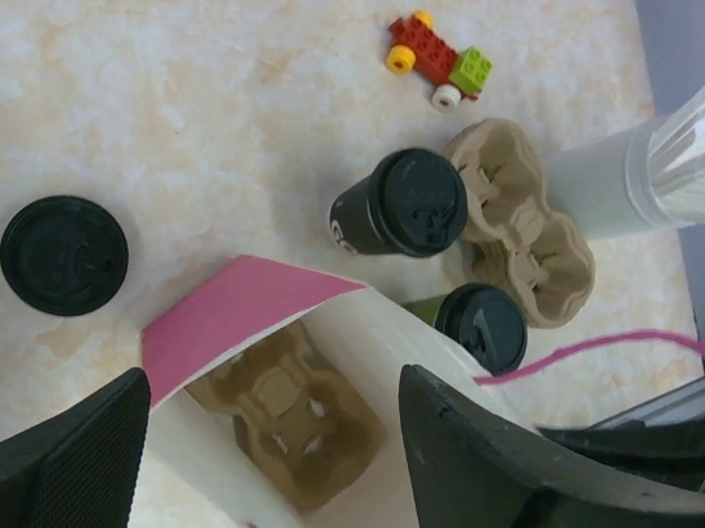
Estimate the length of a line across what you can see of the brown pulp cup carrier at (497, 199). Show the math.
True span ≈ 21.4 cm
Edges: (461, 134), (566, 321)
Span in the image = √((566 - 461)² + (321 - 134)²) = 214 px
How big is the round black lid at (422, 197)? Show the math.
True span ≈ 8.4 cm
Edges: (400, 153), (447, 247)
Span in the image = √((447 - 400)² + (247 - 153)²) = 105 px
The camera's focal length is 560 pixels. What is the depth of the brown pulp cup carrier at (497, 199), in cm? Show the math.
Depth = focal length × true span / span in the image = 560 × 21.4 / 214 = 56.0 cm
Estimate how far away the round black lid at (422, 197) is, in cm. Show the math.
Depth = focal length × true span / span in the image = 560 × 8.4 / 105 = 44.8 cm
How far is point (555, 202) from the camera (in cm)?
58.9
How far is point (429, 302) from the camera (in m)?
0.493
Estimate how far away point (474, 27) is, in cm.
62.1
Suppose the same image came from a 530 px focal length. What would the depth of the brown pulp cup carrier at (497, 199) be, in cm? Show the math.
Depth = focal length × true span / span in the image = 530 × 21.4 / 214 = 53.0 cm
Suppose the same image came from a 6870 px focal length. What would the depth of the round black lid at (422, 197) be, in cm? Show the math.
Depth = focal length × true span / span in the image = 6870 × 8.4 / 105 = 549.6 cm
